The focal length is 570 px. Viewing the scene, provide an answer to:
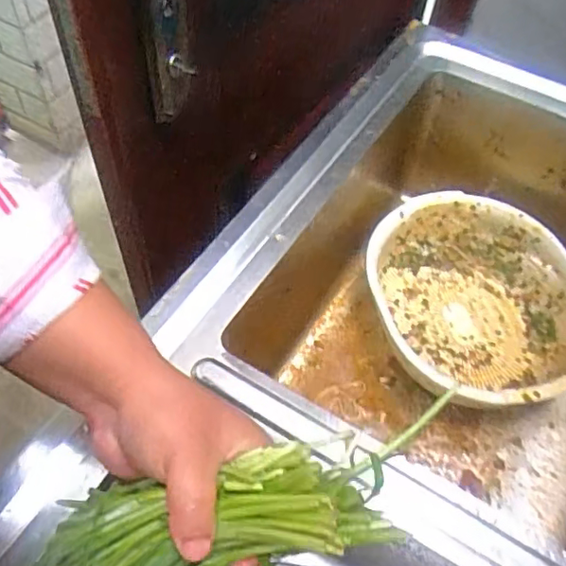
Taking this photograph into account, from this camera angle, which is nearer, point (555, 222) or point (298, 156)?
point (298, 156)

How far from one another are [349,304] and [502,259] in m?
0.237

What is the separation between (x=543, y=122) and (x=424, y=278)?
0.874 feet

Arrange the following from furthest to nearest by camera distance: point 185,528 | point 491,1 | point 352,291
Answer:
1. point 491,1
2. point 352,291
3. point 185,528

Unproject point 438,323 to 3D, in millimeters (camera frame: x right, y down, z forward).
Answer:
(220, 57, 800)

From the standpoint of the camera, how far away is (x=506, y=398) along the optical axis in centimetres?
63.8

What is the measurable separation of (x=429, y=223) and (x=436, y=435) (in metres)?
0.307

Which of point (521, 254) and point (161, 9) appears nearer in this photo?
point (161, 9)

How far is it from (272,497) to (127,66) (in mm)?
392

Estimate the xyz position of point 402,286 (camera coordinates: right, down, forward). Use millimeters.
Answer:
(177, 5, 836)

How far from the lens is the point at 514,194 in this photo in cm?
82.9

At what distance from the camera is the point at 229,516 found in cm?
28.9

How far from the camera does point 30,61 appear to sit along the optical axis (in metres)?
1.368

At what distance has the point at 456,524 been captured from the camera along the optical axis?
0.433m

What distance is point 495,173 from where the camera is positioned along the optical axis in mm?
819

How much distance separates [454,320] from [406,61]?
0.362 meters

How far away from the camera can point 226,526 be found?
28.7 cm

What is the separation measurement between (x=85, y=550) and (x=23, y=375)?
10.1cm

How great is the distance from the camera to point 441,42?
0.773 metres

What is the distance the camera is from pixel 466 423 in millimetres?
741

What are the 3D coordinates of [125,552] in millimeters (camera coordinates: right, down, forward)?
(-83, 142, 303)

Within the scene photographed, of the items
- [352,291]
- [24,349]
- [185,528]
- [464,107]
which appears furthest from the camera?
[352,291]

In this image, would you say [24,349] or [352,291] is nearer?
[24,349]
